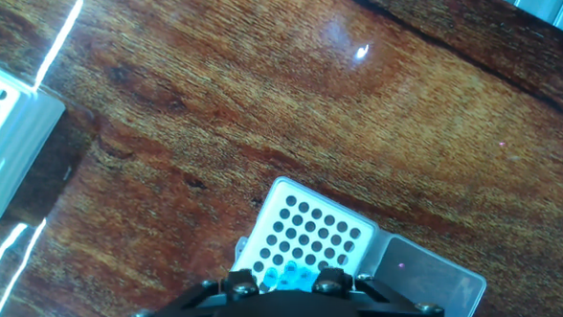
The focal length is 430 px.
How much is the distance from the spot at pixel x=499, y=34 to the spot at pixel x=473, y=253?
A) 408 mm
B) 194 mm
B
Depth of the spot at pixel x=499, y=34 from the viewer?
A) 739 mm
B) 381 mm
B
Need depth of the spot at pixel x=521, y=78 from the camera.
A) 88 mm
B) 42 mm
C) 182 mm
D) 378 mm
D
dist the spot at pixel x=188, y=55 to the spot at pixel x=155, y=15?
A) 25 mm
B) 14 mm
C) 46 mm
C
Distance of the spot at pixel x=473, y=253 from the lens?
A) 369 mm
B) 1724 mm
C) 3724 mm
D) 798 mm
A
